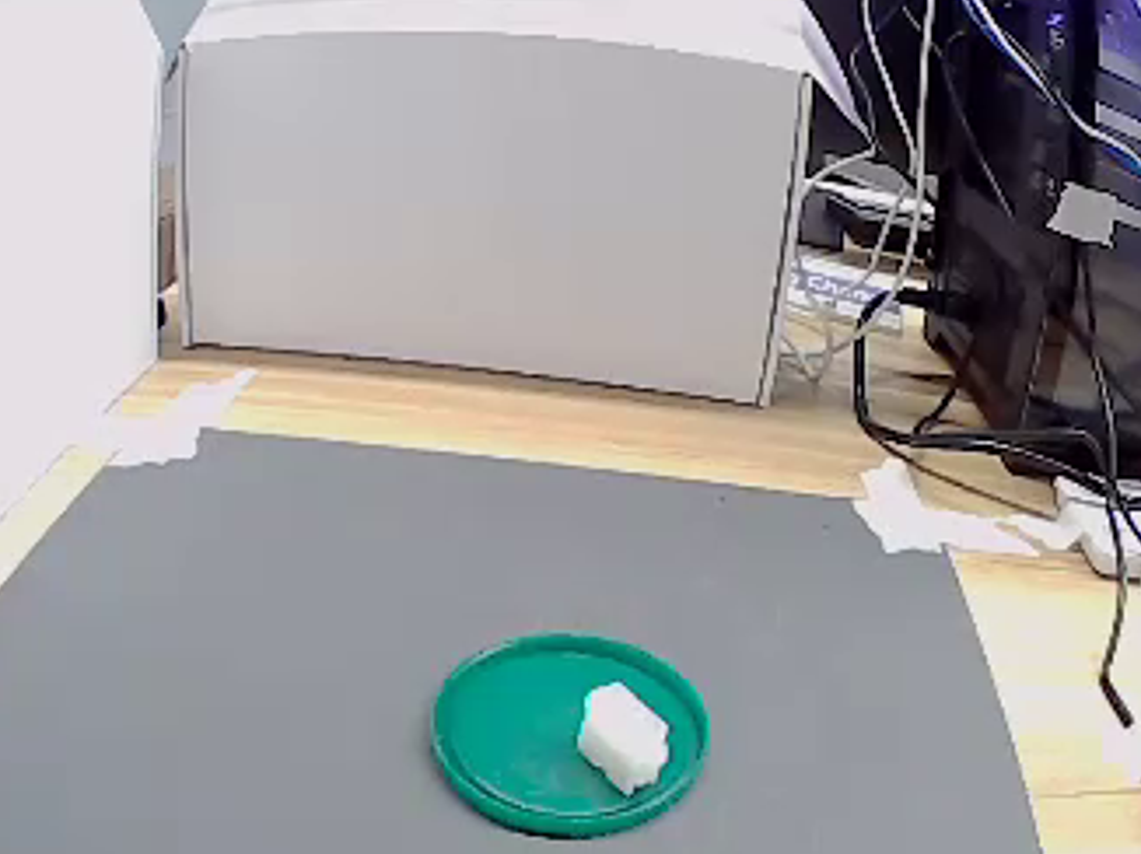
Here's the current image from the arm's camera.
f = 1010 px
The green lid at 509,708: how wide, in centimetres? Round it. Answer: 8cm
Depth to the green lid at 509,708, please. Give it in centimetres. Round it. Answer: 31cm
